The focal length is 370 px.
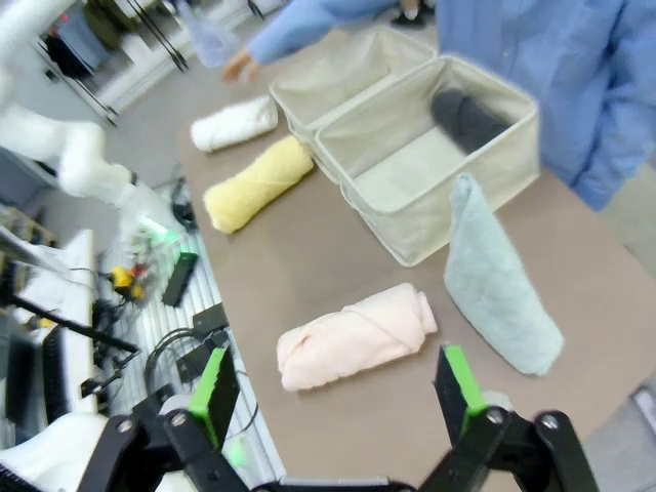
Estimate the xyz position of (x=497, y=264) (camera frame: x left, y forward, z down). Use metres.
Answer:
(-0.178, 0.366, 0.011)

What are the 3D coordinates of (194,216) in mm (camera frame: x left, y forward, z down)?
(384, 1012, -108)

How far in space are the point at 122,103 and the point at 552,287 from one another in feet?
15.361

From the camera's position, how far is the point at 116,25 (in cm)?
282.6

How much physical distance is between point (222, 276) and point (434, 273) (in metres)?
0.387

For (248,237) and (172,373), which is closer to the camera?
(248,237)

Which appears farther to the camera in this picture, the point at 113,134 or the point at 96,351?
the point at 113,134

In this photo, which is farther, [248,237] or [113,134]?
[113,134]

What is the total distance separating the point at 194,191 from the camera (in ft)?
2.795

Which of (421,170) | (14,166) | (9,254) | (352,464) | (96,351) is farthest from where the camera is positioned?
(14,166)

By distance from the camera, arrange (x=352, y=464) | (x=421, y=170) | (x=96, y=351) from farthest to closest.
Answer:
(x=96, y=351)
(x=421, y=170)
(x=352, y=464)

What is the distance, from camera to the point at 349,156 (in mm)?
623

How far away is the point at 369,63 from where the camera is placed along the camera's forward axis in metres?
0.737

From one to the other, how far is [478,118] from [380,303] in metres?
0.337

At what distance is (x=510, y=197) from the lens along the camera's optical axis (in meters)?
0.533

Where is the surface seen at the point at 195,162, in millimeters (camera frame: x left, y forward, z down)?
(349, 912, -241)

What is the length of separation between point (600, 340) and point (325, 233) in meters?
0.468

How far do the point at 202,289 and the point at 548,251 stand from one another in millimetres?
767

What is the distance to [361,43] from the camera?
69.8cm

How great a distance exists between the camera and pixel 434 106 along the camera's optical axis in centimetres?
59.7

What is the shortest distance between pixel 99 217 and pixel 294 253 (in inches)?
111.48

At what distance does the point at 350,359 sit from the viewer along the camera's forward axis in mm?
458

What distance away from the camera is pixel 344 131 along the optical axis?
0.582 metres
